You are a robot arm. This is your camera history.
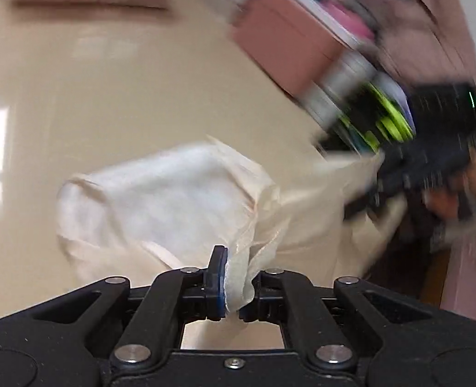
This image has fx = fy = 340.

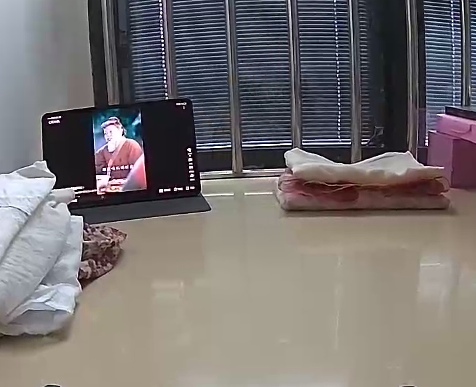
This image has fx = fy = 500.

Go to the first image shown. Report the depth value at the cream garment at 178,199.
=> 31.4 cm
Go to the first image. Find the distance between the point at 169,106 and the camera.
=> 38.4 cm
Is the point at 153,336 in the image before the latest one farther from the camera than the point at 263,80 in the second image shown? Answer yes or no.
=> no
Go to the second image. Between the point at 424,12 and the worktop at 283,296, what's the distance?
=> 91.3 cm
